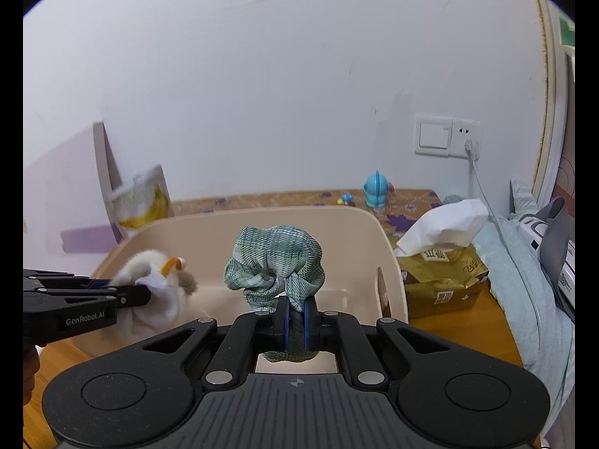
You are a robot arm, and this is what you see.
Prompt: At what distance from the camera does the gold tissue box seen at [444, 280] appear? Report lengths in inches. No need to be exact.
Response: 10 in

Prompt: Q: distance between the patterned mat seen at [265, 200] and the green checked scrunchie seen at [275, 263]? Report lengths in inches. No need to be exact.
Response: 18 in

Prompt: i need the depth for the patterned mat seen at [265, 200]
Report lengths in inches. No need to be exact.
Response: 22 in

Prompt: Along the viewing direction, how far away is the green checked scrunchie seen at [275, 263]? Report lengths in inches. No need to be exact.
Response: 5 in

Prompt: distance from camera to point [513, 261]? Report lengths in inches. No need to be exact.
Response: 12 in

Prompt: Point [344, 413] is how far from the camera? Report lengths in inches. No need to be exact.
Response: 2 in

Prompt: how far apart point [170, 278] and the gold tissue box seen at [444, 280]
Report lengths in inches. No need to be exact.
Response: 10 in

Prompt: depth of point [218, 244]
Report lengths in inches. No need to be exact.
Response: 12 in

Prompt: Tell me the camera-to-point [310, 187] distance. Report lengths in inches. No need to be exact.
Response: 23 in

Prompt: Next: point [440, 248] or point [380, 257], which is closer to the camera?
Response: point [380, 257]

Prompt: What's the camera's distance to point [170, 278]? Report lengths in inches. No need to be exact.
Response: 7 in

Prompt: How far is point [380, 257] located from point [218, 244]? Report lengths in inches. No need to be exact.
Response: 8 in

